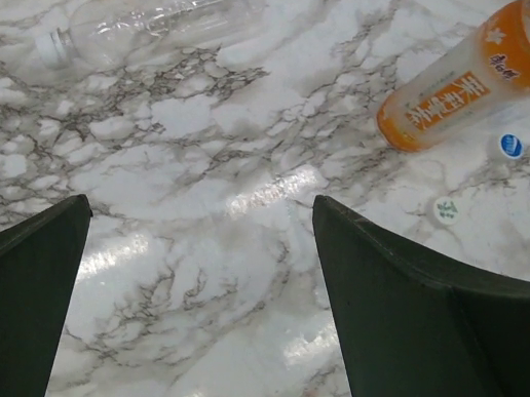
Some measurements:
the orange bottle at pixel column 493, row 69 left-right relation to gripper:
right
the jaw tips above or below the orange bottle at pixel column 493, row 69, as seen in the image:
below
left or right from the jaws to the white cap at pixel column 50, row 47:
left
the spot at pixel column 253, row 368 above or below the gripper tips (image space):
below
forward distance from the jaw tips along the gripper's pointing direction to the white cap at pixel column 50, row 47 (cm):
21
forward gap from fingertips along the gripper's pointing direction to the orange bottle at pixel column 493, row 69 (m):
0.13
